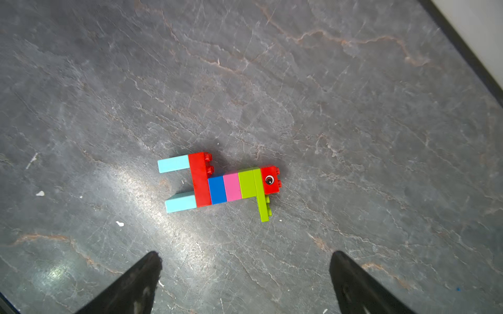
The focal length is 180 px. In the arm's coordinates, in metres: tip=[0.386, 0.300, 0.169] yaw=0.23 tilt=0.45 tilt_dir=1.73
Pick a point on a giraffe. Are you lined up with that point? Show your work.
Giraffe: pixel (220, 184)
Going straight down, the gripper lands at: (244, 197)
Offset right in the picture ≈ -0.029 m
Offset up in the picture ≈ 0.015 m
Picture right, in the arm's axes = (cos(yaw), sin(yaw)) = (cos(0.23), sin(0.23)) = (0.974, 0.228)
Picture up, in the arm's axes = (-sin(yaw), cos(yaw)) = (-0.228, 0.974)
Move = offset right × picture right + offset up × picture up = -0.029 × (0.974, 0.228) + 0.015 × (-0.228, 0.974) = (-0.032, 0.008) m
Target = tip + move = (0.386, 0.300) + (-0.032, 0.008) = (0.354, 0.308) m
Length of the move = √((-0.032)² + 0.008²) = 0.033 m
Lined up (within 0.02 m)? 0.033 ≥ 0.02, so no
